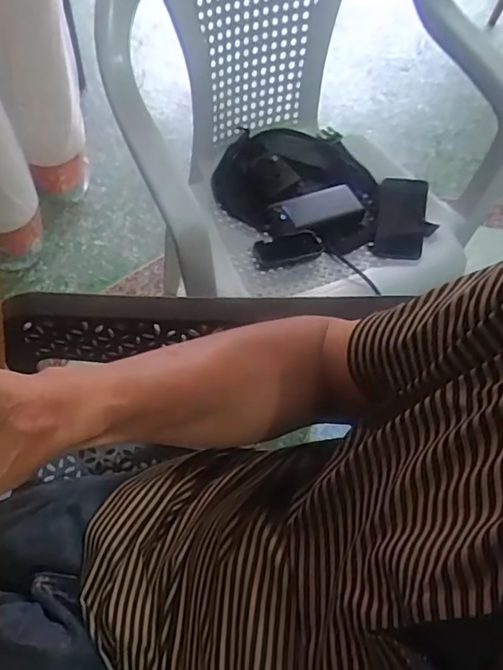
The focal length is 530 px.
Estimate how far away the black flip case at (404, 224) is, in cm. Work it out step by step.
Edge pixels: (404, 178), (404, 260)
True span across the line of sight ≈ 13.4 cm
Apparent span = 260 - 178 = 82 px
Depth = focal length × true span / apparent span = 530 × 13.4 / 82 = 86.6 cm
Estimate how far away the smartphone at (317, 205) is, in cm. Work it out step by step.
Edge pixels: (272, 219), (357, 198)
True span across the line of sight ≈ 14.8 cm
Apparent span = √((357 - 272)² + (219 - 198)²) = 88 px
Depth = focal length × true span / apparent span = 530 × 14.8 / 88 = 89.1 cm
